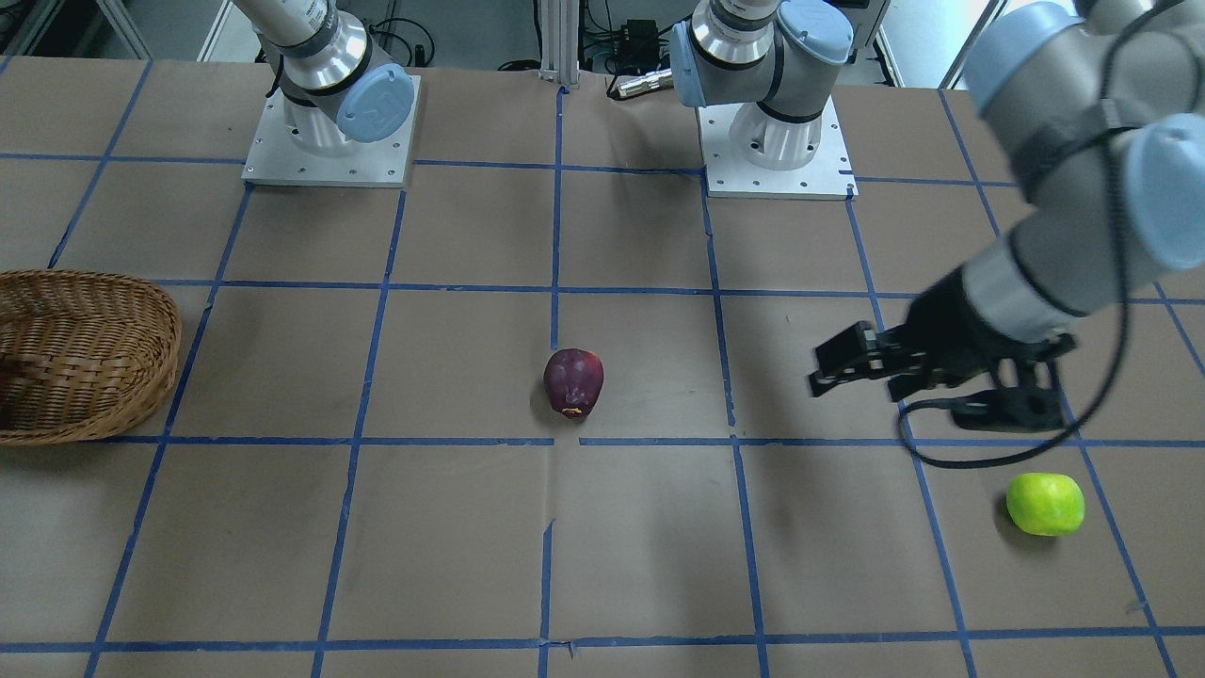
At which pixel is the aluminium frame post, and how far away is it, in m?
(558, 19), 1.089 m
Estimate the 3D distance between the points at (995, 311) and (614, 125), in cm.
82.5
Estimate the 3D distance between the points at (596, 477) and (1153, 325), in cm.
87.7
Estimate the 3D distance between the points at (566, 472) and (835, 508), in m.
0.343
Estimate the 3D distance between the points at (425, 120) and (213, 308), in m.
0.464
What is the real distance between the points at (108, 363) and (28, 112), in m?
0.568
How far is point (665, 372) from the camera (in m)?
0.909
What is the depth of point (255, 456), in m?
0.828
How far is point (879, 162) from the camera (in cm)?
113.4
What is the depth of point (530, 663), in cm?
72.0
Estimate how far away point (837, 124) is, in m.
1.157
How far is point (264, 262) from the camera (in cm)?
97.5
